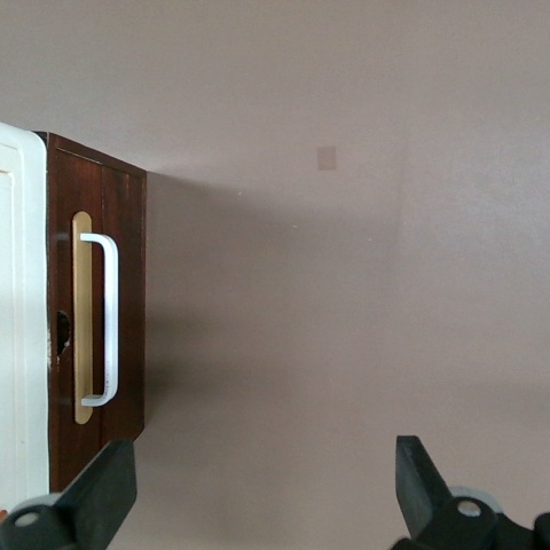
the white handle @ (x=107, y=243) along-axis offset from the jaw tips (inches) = 10.7
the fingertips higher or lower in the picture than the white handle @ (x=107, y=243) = lower
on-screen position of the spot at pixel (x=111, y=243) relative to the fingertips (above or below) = above
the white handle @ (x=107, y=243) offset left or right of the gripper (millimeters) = left by 166
